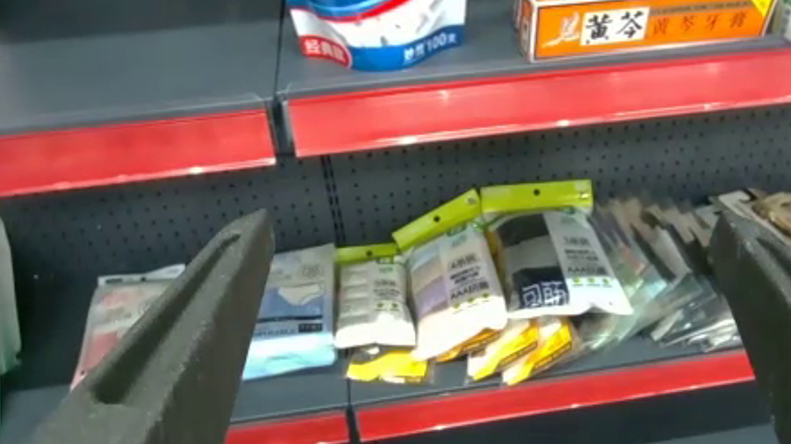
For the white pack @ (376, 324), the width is 8.8 cm.
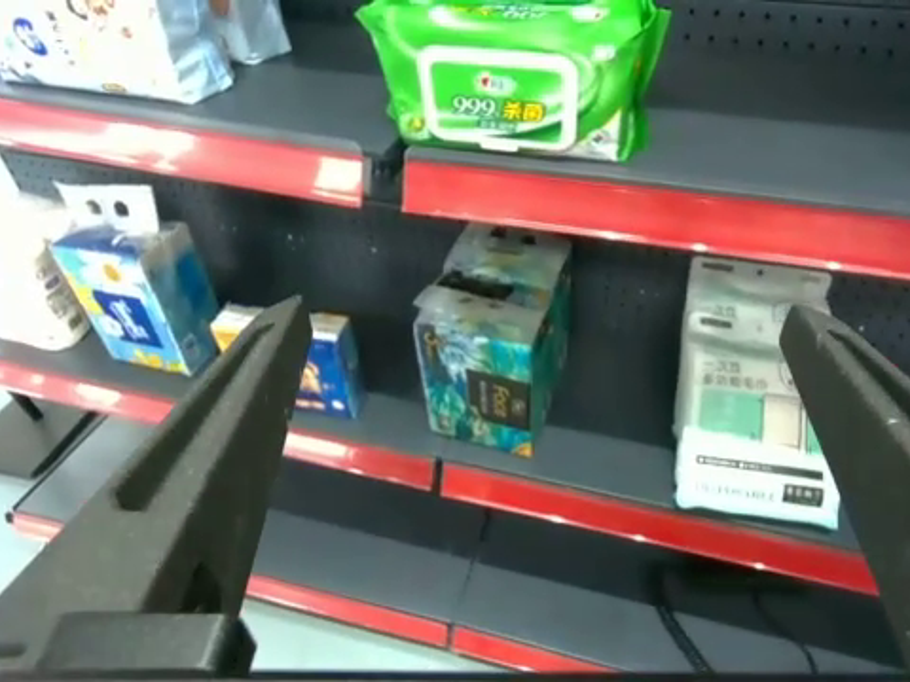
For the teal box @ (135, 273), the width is 15.1 cm.
